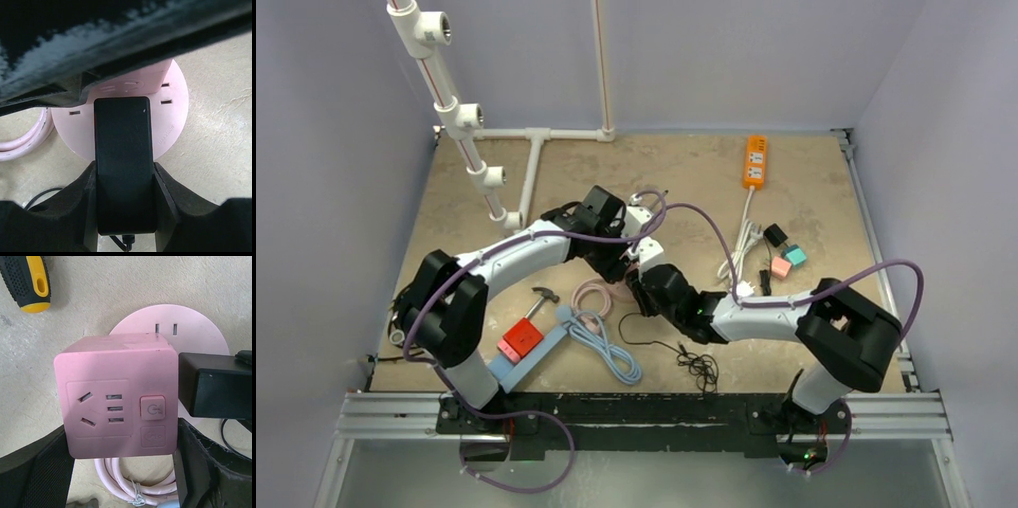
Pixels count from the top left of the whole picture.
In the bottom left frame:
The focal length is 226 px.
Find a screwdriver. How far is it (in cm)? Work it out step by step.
Location: (27, 282)
Edge pixels: (7, 288), (47, 273)
Apparent size = √((47 - 7)² + (288 - 273)²) = 43 px
Actual size ≈ 2.8 cm
Depth = focal length · actual size / apparent size = 226 · 2.8 / 43 = 14.7 cm
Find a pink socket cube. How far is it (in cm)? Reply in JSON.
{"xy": [117, 392], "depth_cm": 10.6}
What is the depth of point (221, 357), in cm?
15.0
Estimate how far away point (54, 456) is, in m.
0.101
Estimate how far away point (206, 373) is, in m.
0.123
